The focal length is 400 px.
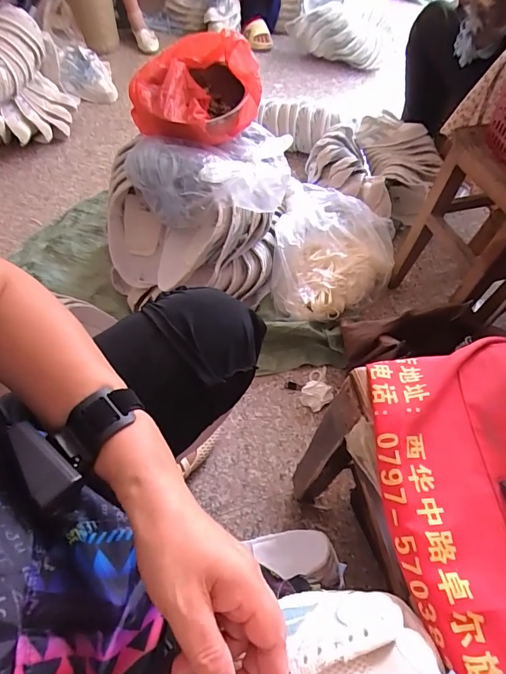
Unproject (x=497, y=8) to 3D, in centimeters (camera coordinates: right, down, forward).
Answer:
(53.0, -71.3, 87.2)

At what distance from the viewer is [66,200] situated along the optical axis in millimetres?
1127

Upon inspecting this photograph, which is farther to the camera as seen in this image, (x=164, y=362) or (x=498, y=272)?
(x=498, y=272)

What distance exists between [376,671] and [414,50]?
1.768 metres

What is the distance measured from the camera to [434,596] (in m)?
0.298

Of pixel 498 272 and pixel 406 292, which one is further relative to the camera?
pixel 406 292

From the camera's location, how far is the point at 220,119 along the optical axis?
787mm

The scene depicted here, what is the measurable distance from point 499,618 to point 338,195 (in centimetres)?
95.7

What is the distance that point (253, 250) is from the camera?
0.894 m

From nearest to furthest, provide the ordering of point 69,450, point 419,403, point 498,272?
point 69,450 → point 419,403 → point 498,272

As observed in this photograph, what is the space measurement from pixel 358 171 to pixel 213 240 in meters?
0.579

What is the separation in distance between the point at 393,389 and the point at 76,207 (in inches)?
40.87

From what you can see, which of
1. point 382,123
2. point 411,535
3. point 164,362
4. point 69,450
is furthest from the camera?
point 382,123

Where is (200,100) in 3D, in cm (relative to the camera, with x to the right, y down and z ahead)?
(-10.3, -47.0, 79.8)

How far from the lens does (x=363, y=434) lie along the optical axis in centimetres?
37.7

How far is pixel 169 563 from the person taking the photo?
0.240 meters

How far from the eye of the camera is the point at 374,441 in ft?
1.213

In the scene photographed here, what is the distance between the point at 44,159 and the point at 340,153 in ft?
2.889

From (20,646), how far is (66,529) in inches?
3.87

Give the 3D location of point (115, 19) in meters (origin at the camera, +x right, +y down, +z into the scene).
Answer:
(-0.468, -1.085, 1.372)

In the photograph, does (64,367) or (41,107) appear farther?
(41,107)

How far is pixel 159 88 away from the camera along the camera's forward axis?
2.481 feet

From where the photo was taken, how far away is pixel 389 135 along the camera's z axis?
1.203 m
